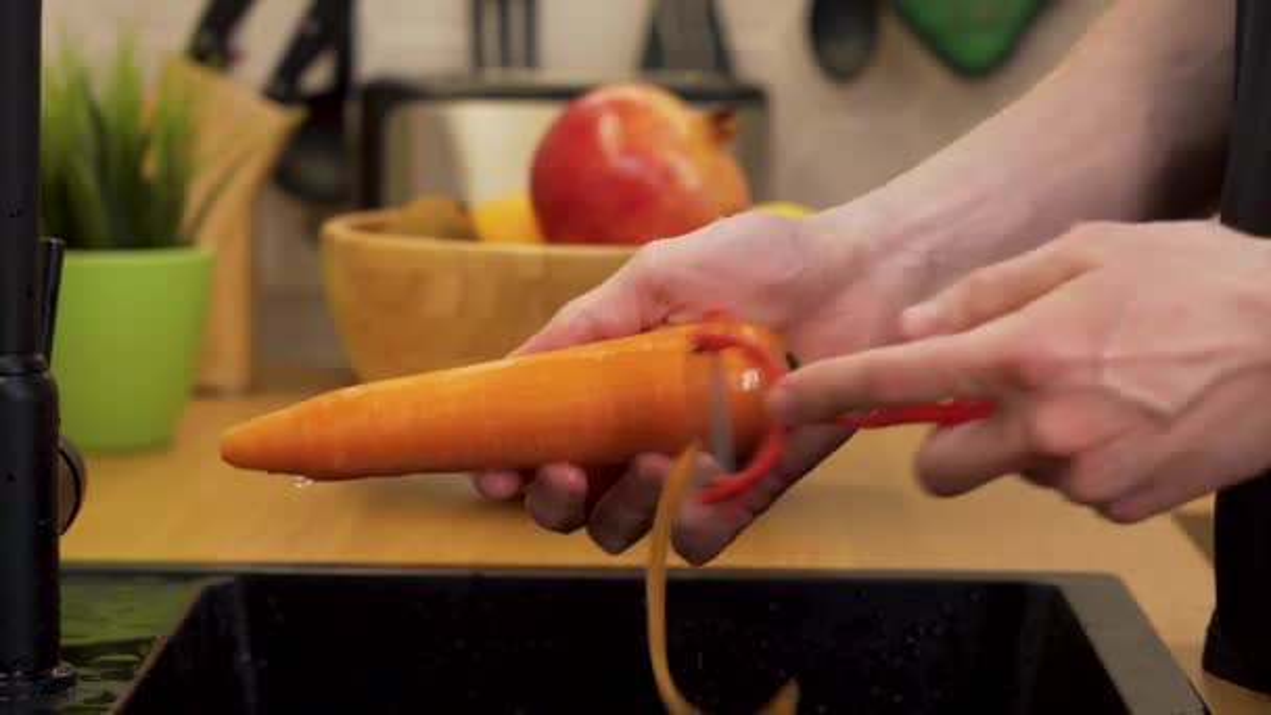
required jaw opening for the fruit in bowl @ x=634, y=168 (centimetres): 10
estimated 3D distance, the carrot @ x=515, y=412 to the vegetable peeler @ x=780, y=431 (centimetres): 13
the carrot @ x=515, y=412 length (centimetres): 21
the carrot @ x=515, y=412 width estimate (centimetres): 4
